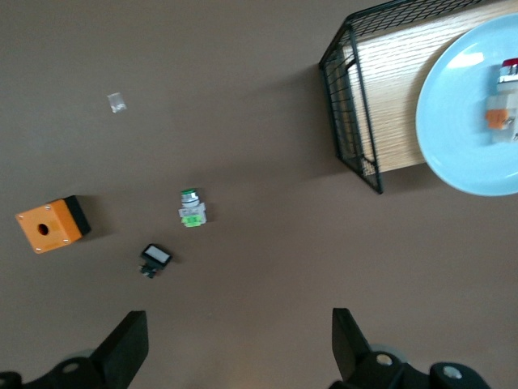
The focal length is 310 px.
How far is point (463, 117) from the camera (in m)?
0.349
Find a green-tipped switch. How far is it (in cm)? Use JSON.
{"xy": [192, 207], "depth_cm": 54.8}
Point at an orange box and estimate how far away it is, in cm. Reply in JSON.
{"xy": [51, 226], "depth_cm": 53.6}
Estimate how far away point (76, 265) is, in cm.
62.7
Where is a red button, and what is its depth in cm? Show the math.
Position in the image: (502, 92)
Opposite edges: (501, 66), (501, 141)
Size in pixels = 141 - 66 = 75 px
Real size ≈ 7.7 cm
Depth = focal length · real size / size in pixels = 310 · 7.7 / 75 = 31.8 cm
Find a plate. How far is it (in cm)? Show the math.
Position in the image: (453, 138)
Opposite edges: (467, 33), (467, 192)
Size in pixels = 192 - 33 = 159 px
Real size ≈ 16.7 cm
Depth = focal length · real size / size in pixels = 310 · 16.7 / 159 = 32.6 cm
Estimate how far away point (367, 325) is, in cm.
61.4
